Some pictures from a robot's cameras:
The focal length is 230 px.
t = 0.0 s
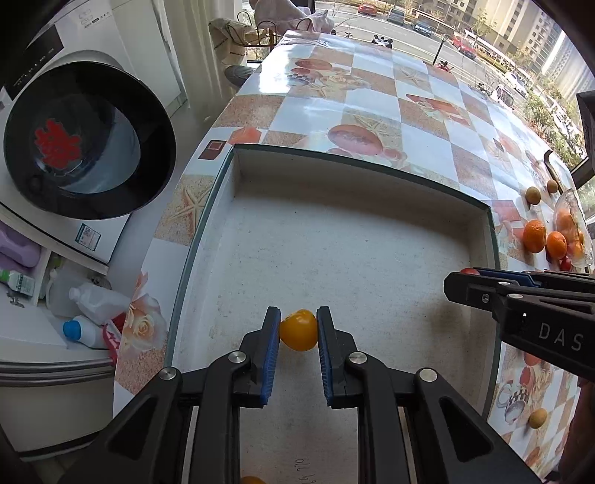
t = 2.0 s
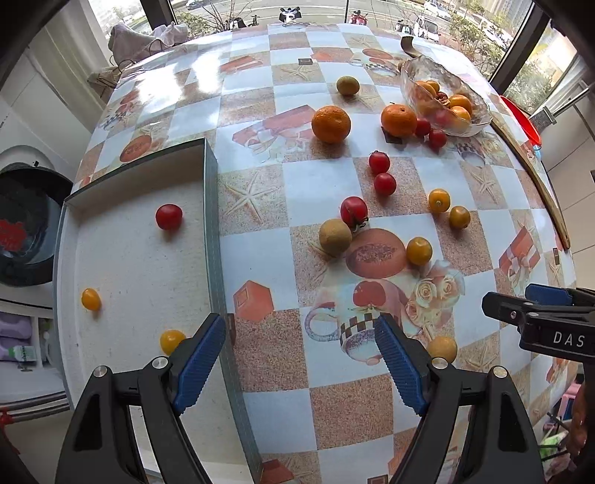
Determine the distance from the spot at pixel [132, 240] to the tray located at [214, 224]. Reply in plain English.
The real-world distance between the spot at pixel [132, 240] and the tray located at [214, 224] is approximately 9.8 cm.
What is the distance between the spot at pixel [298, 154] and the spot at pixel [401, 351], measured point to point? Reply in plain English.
As the crow flies, the spot at pixel [298, 154] to the spot at pixel [401, 351] is 18.8 cm.
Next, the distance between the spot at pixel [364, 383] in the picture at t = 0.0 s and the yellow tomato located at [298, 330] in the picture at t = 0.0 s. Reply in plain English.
The straight-line distance between the spot at pixel [364, 383] in the picture at t = 0.0 s and the yellow tomato located at [298, 330] in the picture at t = 0.0 s is 5.0 cm.
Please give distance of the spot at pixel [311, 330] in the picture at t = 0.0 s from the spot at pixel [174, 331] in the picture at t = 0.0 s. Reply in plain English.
The real-world distance between the spot at pixel [311, 330] in the picture at t = 0.0 s and the spot at pixel [174, 331] in the picture at t = 0.0 s is approximately 7.5 cm.
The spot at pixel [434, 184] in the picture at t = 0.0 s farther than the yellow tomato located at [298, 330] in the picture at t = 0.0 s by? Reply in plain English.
The spot at pixel [434, 184] in the picture at t = 0.0 s sits deeper in the scene than the yellow tomato located at [298, 330] in the picture at t = 0.0 s, by 3.7 cm.
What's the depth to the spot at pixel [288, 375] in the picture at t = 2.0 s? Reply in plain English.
The camera depth at the spot at pixel [288, 375] in the picture at t = 2.0 s is 15.9 cm.
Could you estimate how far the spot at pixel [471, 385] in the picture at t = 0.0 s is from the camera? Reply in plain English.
The camera is separated from the spot at pixel [471, 385] in the picture at t = 0.0 s by 12.2 cm.
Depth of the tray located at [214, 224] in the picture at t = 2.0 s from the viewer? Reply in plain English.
From where the picture was taken, the tray located at [214, 224] in the picture at t = 2.0 s is about 17.0 cm away.
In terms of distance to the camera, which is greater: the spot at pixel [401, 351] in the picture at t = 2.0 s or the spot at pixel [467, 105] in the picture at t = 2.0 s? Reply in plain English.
When the spot at pixel [401, 351] in the picture at t = 2.0 s and the spot at pixel [467, 105] in the picture at t = 2.0 s are compared by camera distance, the farther is the spot at pixel [467, 105] in the picture at t = 2.0 s.
